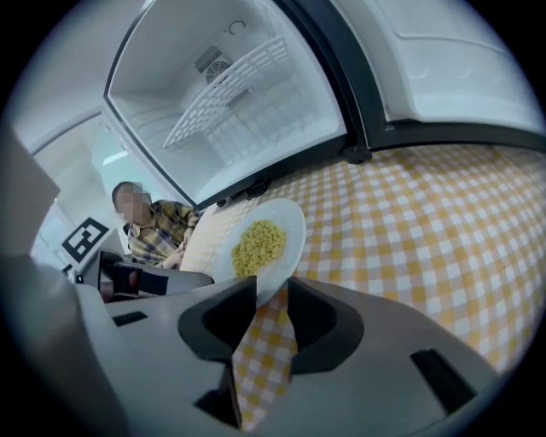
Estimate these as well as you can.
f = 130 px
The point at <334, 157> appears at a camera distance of 21.4 centimetres.
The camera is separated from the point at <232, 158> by 42.9 centimetres.
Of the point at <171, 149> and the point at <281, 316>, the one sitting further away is the point at <171, 149>.
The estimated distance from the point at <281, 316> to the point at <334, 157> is 25.4 centimetres.
